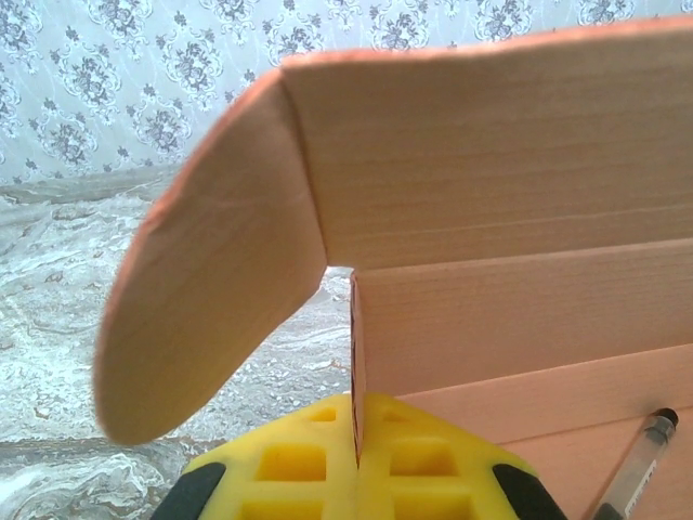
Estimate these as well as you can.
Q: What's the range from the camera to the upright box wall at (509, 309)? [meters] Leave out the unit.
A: 0.104
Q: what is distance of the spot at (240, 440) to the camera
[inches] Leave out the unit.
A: 2.8
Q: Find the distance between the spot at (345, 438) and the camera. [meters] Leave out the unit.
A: 0.070
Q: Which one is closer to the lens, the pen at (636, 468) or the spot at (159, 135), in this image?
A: pen at (636, 468)
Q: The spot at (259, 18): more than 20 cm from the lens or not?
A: Yep.
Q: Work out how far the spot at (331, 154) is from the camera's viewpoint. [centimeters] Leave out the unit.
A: 5.6
